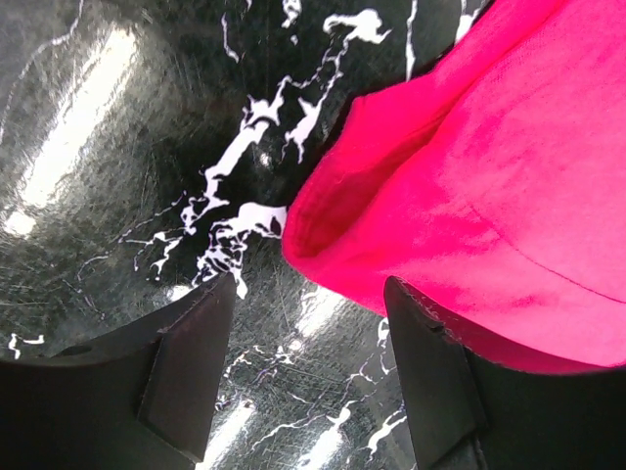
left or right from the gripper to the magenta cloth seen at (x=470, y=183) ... right
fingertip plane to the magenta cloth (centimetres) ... 3.9
